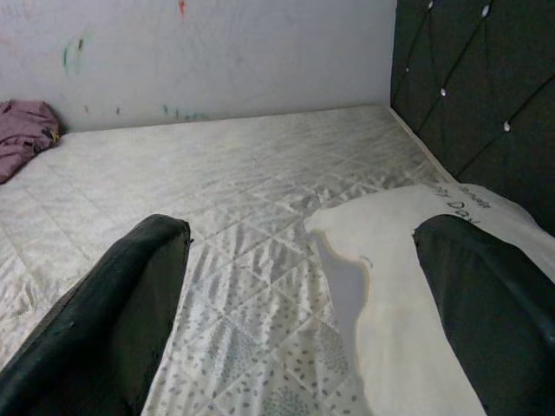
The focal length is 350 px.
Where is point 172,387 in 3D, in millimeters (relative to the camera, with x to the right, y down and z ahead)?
(-140, 243, 465)

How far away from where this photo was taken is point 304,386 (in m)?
0.455

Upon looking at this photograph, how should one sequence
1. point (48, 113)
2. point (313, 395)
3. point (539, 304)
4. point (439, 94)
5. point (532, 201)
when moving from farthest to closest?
point (48, 113), point (439, 94), point (532, 201), point (313, 395), point (539, 304)

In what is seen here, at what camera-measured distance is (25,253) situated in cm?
74.9

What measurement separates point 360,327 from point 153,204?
631 mm

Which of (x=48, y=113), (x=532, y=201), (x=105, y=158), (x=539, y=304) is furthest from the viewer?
(x=48, y=113)

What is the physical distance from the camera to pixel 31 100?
4.348 ft

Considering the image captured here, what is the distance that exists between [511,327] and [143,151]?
119.4cm

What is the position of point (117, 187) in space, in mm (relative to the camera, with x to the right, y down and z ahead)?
(-434, -44, 954)

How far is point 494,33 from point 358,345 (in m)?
0.603

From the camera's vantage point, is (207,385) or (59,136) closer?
(207,385)

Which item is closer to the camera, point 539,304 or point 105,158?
point 539,304

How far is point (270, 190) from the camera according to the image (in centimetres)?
86.3

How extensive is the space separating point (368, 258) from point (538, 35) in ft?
1.413

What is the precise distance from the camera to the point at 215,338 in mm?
524

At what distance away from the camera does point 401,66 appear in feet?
3.667

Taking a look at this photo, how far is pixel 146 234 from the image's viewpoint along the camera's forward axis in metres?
0.080

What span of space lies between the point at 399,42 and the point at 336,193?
2.053ft

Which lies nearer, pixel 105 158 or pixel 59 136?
pixel 105 158

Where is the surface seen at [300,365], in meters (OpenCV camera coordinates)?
(0.031, 0.219, 0.478)

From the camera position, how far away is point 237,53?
1.220 m

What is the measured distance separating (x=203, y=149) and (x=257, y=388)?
0.799 metres

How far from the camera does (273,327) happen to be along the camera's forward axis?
1.745ft
